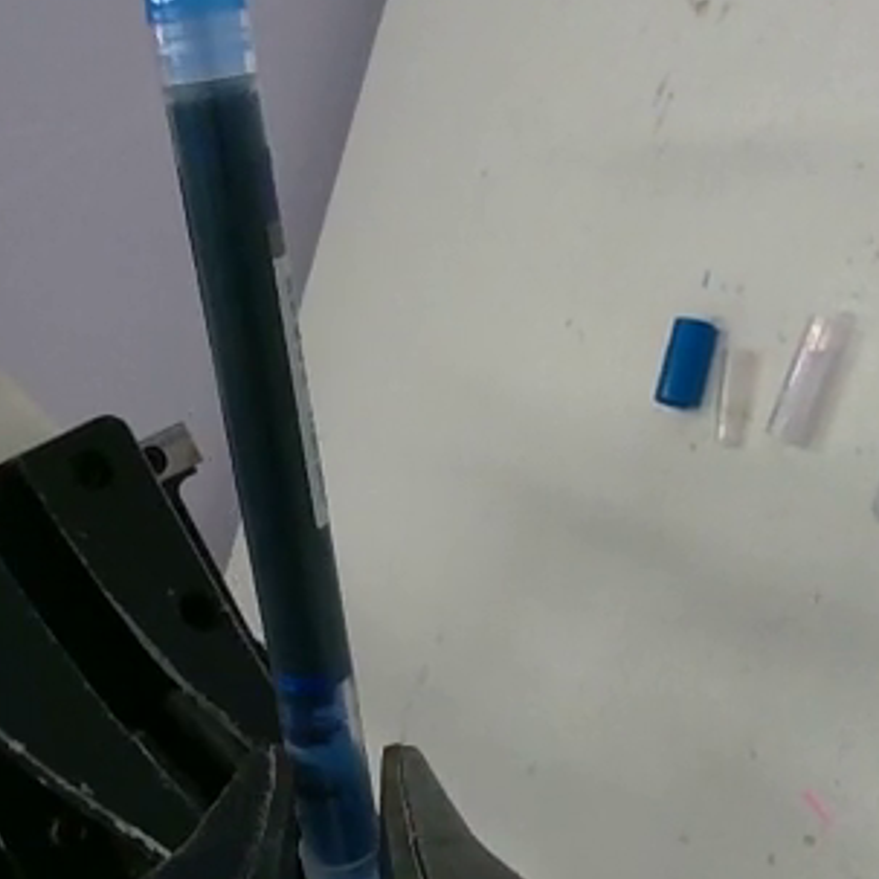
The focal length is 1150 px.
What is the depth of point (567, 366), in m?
0.482
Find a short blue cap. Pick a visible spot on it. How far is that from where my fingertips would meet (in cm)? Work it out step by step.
Where the fingertips would meet: pixel (337, 712), depth ≈ 14.9 cm
Short blue cap: pixel (686, 361), depth ≈ 40.5 cm
Forward = object depth - fingertip depth = 40.5 - 14.9 = 25.6 cm
Right of the fingertips ≈ 12.2 cm
Down from the fingertips ≈ -9.4 cm
Straight-line distance = sqrt(forward^2 + right^2 + down^2) = sqrt(25.6^2 + 12.2^2 + (-9.4)^2) = 29.9 cm
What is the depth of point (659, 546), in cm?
41.7
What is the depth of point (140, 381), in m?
0.752
